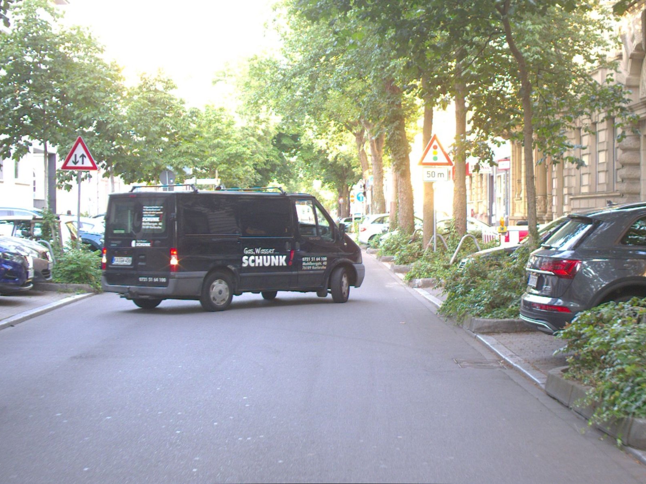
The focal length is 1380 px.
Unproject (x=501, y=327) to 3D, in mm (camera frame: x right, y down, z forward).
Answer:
(2294, 1095, 17783)

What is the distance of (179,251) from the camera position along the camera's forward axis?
866 inches

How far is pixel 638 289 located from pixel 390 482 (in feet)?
19.6

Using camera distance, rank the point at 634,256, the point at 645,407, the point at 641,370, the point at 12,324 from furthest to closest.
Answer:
the point at 12,324 > the point at 634,256 > the point at 641,370 > the point at 645,407

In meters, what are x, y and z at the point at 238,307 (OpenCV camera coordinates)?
(-1.38, 1.05, 22.44)

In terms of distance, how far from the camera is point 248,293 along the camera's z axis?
22990 millimetres

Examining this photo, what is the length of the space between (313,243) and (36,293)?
20.5 feet

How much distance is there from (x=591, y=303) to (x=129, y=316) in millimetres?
10247

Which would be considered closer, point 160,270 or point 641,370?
point 641,370

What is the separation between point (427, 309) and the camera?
76.0 feet

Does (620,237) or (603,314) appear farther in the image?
(620,237)

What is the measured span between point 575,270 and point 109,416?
16.8 ft

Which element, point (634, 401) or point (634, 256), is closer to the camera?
point (634, 401)

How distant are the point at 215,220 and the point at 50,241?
7100mm

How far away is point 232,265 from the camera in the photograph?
22556 millimetres

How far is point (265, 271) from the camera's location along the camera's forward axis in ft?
75.1

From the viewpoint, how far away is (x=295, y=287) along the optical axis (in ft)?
77.5

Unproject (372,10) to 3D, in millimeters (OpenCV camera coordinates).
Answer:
(737, -3421, 20546)

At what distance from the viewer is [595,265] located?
13.5 m

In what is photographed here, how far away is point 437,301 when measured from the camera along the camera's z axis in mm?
25095

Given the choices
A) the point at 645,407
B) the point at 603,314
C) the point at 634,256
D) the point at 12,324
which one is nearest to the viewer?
the point at 645,407

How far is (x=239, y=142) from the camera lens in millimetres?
79390

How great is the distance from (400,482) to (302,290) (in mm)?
15468
